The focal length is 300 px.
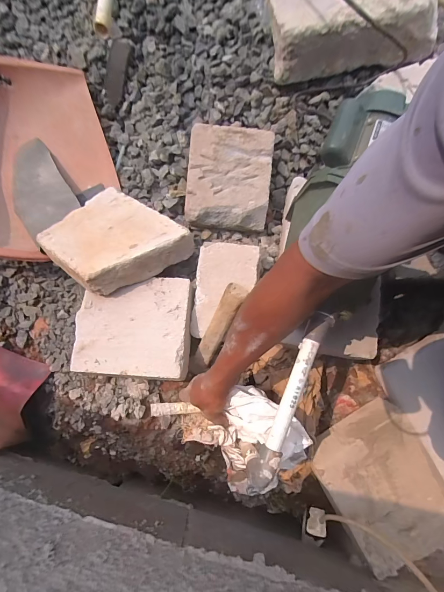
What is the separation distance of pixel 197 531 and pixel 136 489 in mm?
197

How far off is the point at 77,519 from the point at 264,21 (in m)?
1.031

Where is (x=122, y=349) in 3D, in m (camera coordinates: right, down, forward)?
(-0.184, 0.099, 0.547)

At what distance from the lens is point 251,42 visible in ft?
2.106

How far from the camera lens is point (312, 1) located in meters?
0.547

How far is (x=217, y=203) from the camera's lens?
23.93 inches

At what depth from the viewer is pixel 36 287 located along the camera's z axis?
2.191 ft

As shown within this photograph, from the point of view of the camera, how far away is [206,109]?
64.9 cm

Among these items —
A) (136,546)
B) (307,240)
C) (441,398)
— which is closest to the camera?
(307,240)

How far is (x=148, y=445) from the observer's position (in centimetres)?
60.4

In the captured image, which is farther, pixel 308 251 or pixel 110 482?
pixel 110 482

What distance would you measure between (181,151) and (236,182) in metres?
0.154

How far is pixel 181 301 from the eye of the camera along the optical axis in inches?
22.52

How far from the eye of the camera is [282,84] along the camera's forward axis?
0.620 m

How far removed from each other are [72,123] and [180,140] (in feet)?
0.799

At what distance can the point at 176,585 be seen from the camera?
1.304 feet

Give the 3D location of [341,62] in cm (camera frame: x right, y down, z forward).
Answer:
(22.5, -44.2, 58.8)

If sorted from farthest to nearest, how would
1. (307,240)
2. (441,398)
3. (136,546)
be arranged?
1. (441,398)
2. (136,546)
3. (307,240)

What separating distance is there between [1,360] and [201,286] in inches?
18.36

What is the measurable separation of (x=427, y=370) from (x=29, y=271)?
84.9 centimetres

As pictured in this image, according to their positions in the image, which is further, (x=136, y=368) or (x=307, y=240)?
(x=136, y=368)

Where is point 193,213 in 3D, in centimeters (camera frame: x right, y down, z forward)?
(-5.8, -16.6, 61.5)
